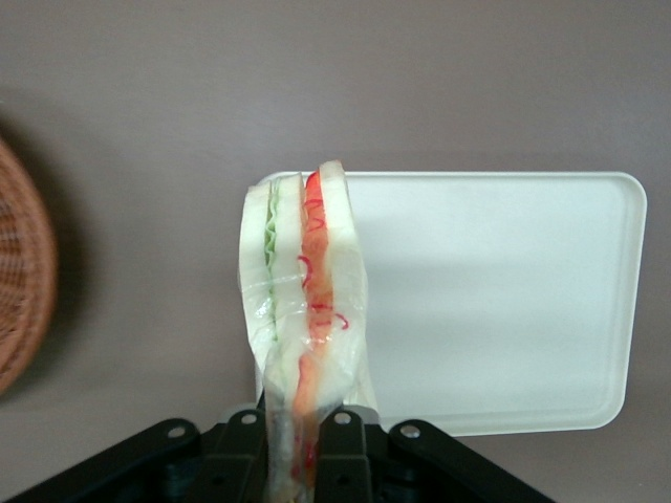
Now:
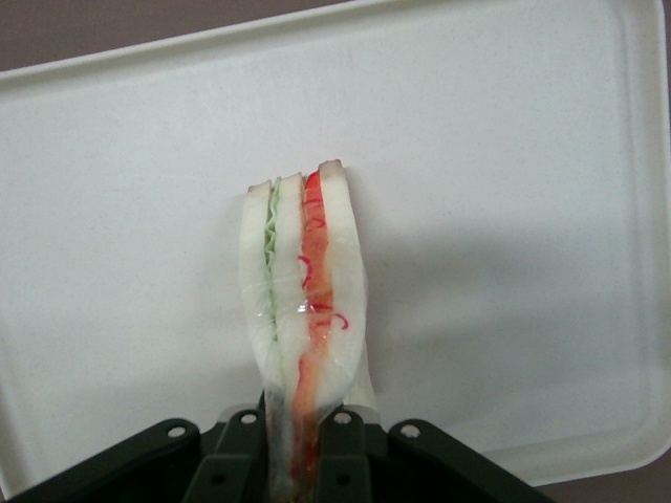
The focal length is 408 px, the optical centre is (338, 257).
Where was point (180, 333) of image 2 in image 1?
[373, 320]
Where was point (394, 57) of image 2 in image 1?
[518, 195]
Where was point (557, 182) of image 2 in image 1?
[583, 273]
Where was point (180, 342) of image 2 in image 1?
[371, 325]
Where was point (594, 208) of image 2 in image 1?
[599, 289]
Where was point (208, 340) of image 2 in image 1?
[387, 326]
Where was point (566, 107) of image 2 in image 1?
[595, 236]
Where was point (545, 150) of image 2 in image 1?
[581, 255]
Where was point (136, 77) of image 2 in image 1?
[385, 180]
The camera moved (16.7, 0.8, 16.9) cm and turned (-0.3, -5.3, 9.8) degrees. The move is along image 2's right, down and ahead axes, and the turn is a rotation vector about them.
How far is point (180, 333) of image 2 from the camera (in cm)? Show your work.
In image 1: (373, 320)
Lens distortion: small
Without the rotation = (373, 320) rotated by (0.3, 5.3, -9.8) degrees = (421, 308)
Parallax in x = 421 - 180 = 241 px
Pixels from centre = 421 - 338 = 83 px
Depth = (focal length * move right - pixels from centre * move ahead) / parallax = (408 * 16.7 - 83 * 16.9) / 241 = (6813.6 - 1402.7) / 241 = 5410.9 / 241 = 22.5 cm
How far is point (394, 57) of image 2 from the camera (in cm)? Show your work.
In image 1: (518, 195)
Lens distortion: small
Without the rotation = (518, 195) rotated by (0.3, 5.3, -9.8) degrees = (551, 155)
Parallax in x = 551 - 394 = 157 px
Pixels from centre = 551 - 338 = 213 px
Depth = (focal length * move right - pixels from centre * move ahead) / parallax = (408 * 16.7 - 213 * 16.9) / 157 = (6813.6 - 3599.7) / 157 = 3213.9 / 157 = 20.5 cm
